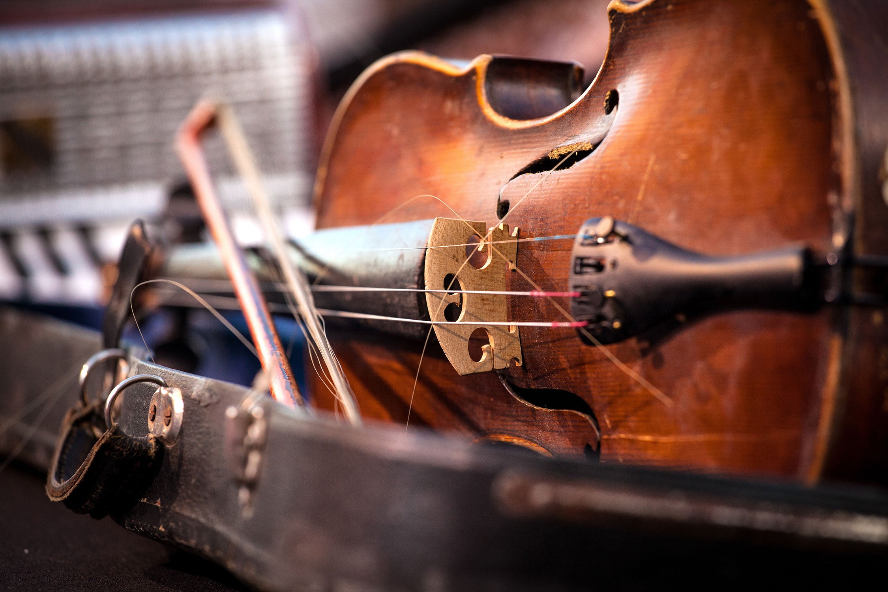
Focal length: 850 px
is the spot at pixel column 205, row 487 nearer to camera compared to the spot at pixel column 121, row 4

yes

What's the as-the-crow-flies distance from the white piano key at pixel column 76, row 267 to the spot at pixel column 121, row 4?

0.164 m

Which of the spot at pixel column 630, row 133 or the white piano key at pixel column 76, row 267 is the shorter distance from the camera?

the spot at pixel column 630, row 133

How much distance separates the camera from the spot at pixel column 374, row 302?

0.211 m

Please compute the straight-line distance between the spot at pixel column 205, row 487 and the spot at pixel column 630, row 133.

0.111 m

